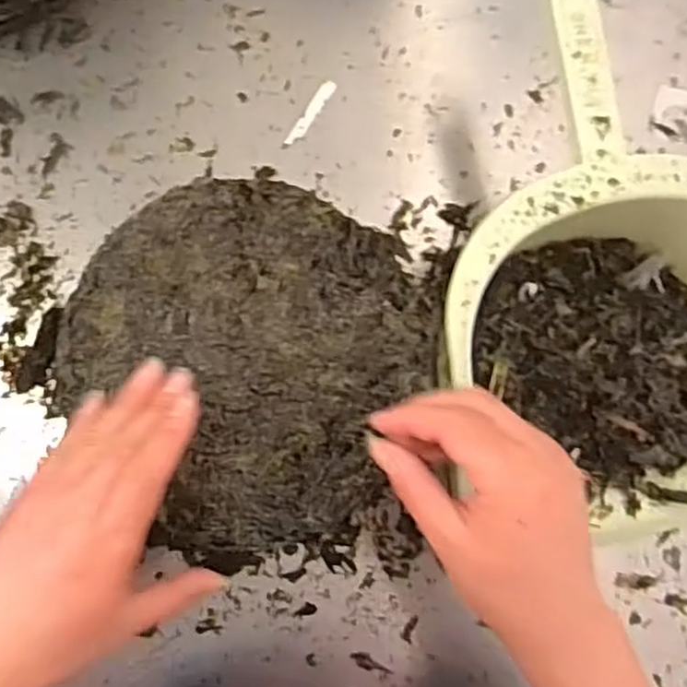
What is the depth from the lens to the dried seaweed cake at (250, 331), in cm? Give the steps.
Edge pixels: (54, 366), (435, 366)
True span across the view ≈ 21.0 cm
Span in pixels = 435 - 54 = 381 px
Focal length ≈ 740 px
Distance = focal length × true span / span in pixels = 740 × 21.0 / 381 = 40.8 cm
